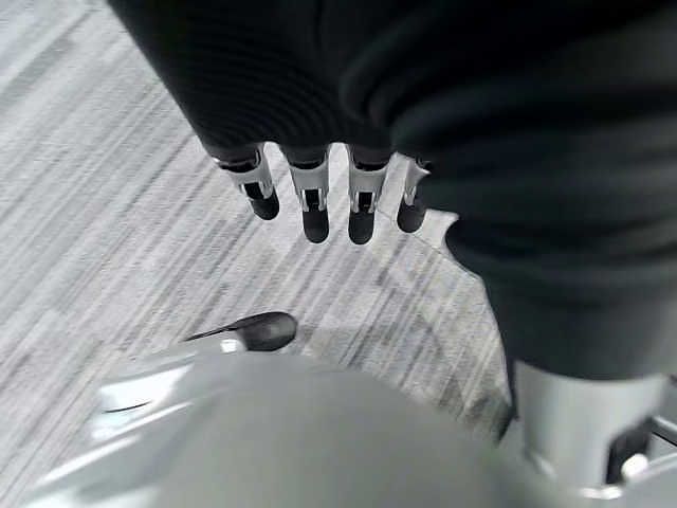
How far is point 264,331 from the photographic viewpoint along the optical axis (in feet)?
1.649

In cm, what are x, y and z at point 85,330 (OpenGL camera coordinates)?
(-40.7, -8.9, -51.8)

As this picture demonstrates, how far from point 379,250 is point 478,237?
519 millimetres

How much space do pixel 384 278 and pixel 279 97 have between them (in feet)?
1.715

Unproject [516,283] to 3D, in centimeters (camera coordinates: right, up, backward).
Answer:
(3.5, -0.2, -6.8)

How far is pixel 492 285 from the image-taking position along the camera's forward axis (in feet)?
0.244

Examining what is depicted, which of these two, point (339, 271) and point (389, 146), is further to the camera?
point (339, 271)

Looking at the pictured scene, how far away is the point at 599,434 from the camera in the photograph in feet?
0.334

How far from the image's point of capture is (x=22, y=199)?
1.739ft

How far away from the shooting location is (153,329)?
0.530 m

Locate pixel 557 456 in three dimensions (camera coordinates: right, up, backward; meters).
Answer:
(0.073, -0.063, -0.114)

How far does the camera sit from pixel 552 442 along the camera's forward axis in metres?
0.109

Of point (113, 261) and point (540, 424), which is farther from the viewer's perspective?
point (113, 261)

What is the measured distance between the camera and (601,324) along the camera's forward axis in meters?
0.071

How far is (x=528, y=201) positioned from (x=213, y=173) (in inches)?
23.24

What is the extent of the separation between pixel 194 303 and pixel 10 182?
1.159ft

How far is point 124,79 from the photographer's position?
22.36 inches

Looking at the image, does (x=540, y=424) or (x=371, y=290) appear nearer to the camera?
(x=540, y=424)

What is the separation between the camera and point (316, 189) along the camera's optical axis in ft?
0.535

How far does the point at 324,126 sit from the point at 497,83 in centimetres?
3.9

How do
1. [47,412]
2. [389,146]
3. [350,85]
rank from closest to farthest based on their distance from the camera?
[350,85] < [389,146] < [47,412]

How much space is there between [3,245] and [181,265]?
273mm

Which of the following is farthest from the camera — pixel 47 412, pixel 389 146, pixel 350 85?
pixel 47 412
